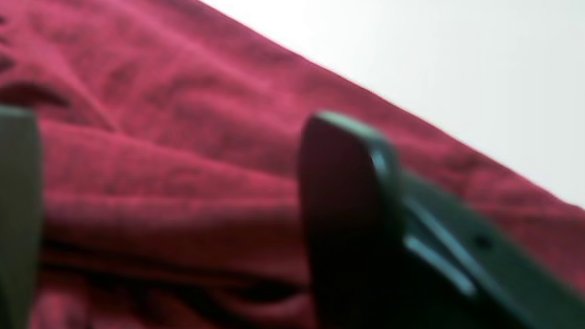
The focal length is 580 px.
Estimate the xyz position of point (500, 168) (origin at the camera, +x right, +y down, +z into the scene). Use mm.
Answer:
(71, 2, 222)

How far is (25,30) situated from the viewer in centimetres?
20.6

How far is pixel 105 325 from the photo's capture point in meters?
0.173

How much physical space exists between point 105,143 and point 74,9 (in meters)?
0.080

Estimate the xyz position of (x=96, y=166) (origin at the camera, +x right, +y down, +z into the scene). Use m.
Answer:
(-0.060, 0.000, 0.168)

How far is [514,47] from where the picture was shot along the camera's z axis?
0.250 meters

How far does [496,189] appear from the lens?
0.218m

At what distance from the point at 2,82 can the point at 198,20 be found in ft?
0.270

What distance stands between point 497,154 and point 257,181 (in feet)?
0.314

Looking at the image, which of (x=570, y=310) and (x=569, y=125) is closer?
(x=570, y=310)

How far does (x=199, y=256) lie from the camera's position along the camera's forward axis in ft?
0.557

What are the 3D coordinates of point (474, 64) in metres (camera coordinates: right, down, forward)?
(0.067, -0.038, 0.243)

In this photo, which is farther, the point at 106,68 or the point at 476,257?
the point at 106,68

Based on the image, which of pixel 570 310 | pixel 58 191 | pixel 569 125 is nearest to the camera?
pixel 570 310

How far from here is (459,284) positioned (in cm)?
7.5

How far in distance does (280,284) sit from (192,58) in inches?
3.67

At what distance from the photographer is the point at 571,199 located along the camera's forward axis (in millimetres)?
224

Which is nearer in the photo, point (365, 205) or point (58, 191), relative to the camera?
point (365, 205)

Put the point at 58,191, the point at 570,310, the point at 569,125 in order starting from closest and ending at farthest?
the point at 570,310
the point at 58,191
the point at 569,125

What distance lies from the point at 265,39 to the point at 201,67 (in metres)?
0.029

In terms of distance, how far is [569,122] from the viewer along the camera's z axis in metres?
0.239

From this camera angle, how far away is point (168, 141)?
20.4 cm

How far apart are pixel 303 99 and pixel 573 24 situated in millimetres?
116
